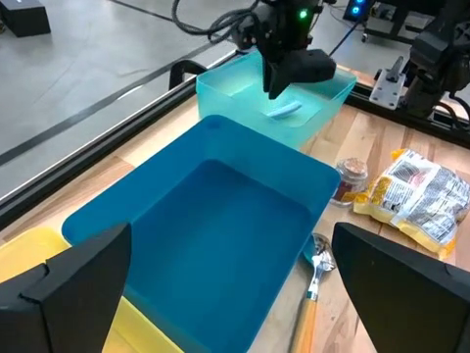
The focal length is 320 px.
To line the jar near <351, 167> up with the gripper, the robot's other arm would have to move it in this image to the left.
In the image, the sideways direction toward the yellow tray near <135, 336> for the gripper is left.
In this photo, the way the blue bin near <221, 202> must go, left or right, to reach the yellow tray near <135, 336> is left.
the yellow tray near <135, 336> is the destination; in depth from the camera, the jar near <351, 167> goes closer
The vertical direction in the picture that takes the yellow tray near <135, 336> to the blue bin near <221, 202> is up.
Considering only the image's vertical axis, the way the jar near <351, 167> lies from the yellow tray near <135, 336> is up.
